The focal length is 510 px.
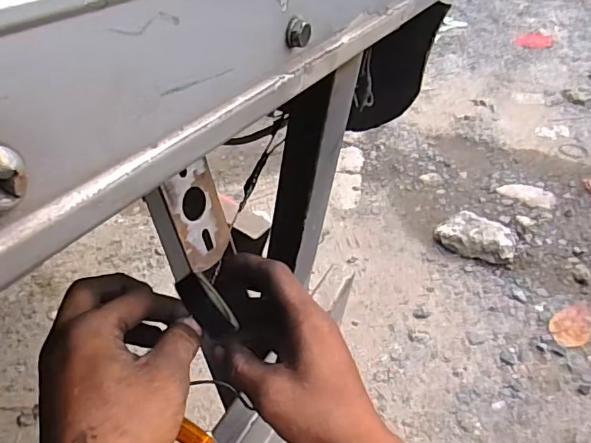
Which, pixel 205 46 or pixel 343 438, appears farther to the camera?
pixel 343 438

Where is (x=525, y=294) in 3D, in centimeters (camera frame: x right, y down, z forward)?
(55.8, 17.7, 126.8)

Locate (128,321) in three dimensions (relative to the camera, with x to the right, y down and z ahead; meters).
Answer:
(-0.099, 0.060, 0.296)

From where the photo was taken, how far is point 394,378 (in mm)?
1069

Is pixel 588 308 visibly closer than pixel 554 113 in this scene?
Yes

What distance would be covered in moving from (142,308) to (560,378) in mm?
1036

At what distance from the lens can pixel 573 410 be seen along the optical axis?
1.01m

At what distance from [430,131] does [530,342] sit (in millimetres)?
1033

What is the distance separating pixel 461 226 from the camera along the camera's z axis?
1.40 m

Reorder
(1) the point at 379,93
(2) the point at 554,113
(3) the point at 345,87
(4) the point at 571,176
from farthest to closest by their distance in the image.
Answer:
1. (2) the point at 554,113
2. (4) the point at 571,176
3. (1) the point at 379,93
4. (3) the point at 345,87

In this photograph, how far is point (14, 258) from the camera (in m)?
0.12

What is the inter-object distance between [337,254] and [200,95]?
1.23 m

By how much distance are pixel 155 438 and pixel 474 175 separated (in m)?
1.62

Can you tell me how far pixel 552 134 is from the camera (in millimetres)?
1996

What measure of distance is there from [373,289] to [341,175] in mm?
518

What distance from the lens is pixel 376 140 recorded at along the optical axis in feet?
6.24

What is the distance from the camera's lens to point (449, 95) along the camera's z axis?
7.493ft

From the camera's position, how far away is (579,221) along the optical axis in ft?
5.03

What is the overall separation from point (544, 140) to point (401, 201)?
74.0cm

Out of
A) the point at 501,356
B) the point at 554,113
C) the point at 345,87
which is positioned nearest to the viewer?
the point at 345,87

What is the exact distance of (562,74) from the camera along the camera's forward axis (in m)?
2.50

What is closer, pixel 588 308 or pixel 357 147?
pixel 588 308

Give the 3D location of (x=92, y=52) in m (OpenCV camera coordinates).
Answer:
(-0.050, -0.042, 0.123)
